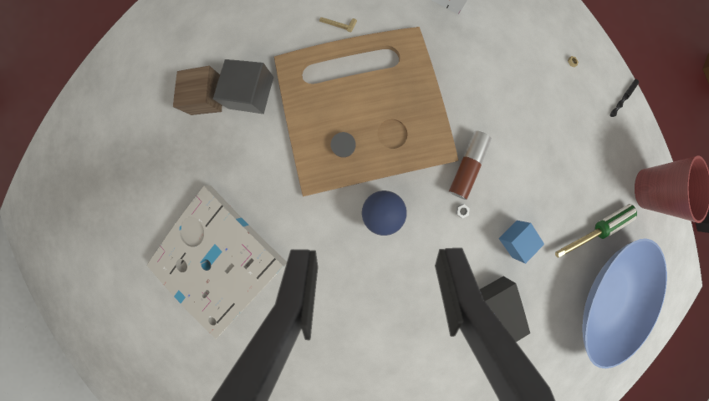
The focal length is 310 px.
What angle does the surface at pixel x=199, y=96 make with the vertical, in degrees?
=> 90
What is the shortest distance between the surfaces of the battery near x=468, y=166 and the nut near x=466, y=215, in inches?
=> 0.2
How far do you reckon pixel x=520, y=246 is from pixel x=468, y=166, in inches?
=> 3.9
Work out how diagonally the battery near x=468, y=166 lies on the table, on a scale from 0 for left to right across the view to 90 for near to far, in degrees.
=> 65
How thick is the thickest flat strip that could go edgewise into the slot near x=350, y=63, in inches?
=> 1.1
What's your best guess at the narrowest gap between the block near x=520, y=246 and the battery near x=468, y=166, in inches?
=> 2.4
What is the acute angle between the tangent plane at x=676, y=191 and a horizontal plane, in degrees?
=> 83
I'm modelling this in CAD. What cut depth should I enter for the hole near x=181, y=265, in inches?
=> 0.4
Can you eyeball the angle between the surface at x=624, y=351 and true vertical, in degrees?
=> 29
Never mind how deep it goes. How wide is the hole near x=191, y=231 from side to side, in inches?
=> 1.3
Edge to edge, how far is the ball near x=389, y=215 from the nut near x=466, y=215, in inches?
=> 2.3
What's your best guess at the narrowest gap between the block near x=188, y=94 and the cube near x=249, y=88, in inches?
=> 0.3
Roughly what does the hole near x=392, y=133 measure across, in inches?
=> 1.2
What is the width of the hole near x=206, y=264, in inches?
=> 0.5
